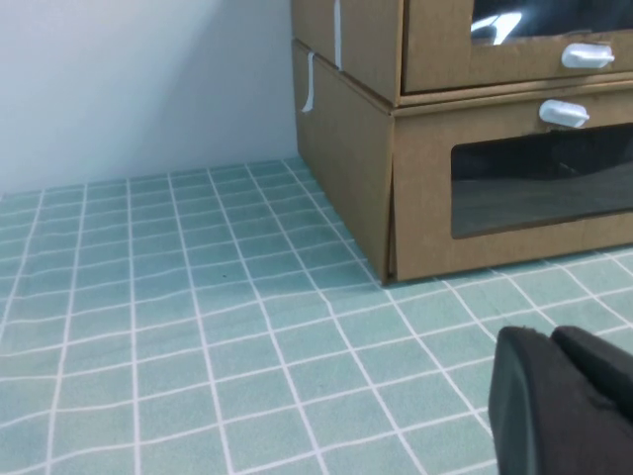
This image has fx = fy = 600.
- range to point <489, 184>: 47.5 centimeters
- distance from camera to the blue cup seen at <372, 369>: Not found
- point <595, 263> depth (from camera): 50.3 centimeters
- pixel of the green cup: No green cup visible
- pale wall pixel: <139, 89>
